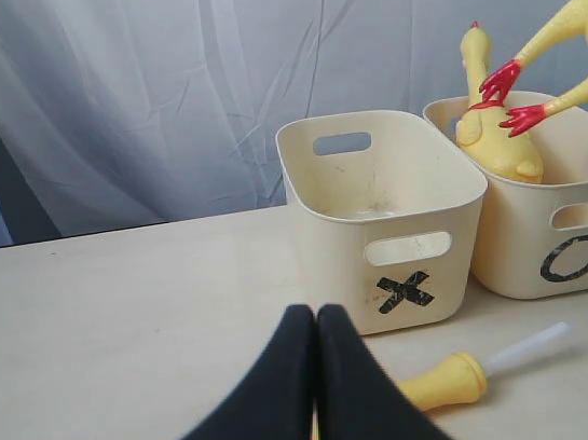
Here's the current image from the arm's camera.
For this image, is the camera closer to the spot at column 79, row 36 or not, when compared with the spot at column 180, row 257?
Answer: no
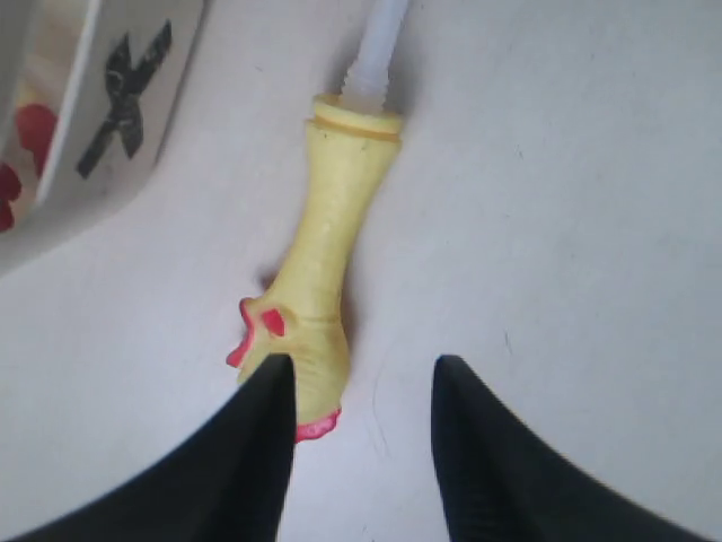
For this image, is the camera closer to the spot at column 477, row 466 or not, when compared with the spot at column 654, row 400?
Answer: yes
